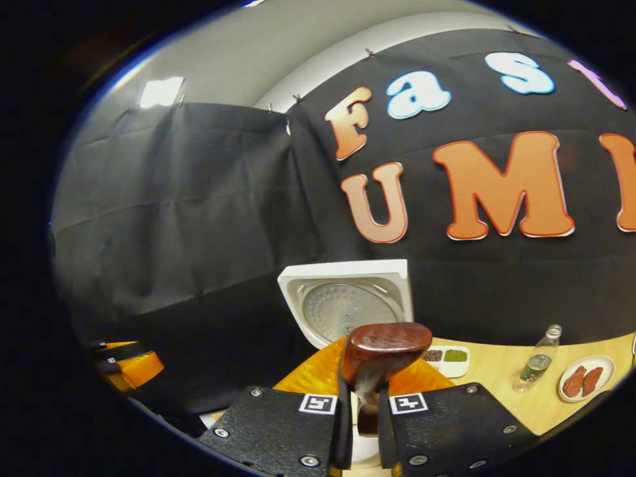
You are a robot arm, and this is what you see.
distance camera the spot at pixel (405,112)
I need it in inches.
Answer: Close to 19.7 inches.
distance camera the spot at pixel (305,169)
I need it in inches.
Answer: Close to 32.7 inches.
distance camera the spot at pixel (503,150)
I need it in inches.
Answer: Close to 12.8 inches.
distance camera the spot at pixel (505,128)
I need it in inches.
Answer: Close to 11.7 inches.
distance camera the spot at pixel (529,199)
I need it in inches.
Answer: Close to 11.9 inches.
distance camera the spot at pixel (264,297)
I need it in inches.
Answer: Close to 37.1 inches.
